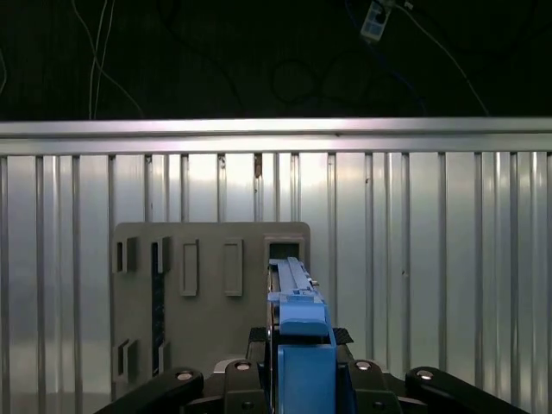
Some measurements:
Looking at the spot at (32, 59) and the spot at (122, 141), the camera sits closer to the spot at (122, 141).
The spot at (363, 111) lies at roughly 118.5 cm from the camera.
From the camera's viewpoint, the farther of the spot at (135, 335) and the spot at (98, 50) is the spot at (98, 50).
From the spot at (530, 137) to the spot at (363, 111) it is 86.1 cm.
